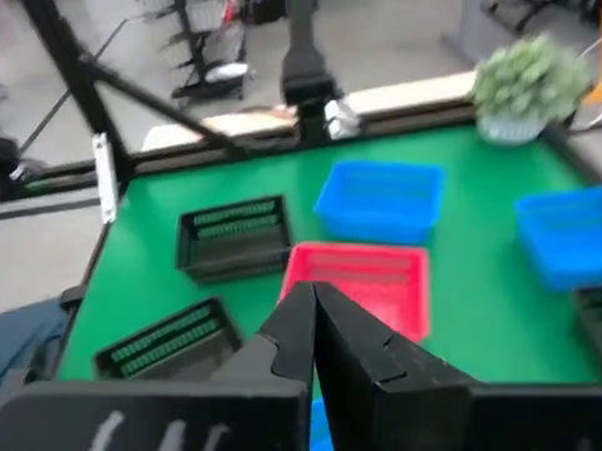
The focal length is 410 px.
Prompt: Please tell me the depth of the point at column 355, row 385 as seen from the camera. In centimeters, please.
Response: 6.9 centimeters.

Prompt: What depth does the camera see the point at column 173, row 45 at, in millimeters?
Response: 2577 millimeters.

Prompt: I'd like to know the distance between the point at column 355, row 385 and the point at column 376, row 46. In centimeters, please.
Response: 326.1 centimeters.

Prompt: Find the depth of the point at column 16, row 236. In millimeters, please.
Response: 2005 millimeters.

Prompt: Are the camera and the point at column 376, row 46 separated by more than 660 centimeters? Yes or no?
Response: No.

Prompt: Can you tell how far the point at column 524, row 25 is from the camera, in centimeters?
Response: 286.9 centimeters.

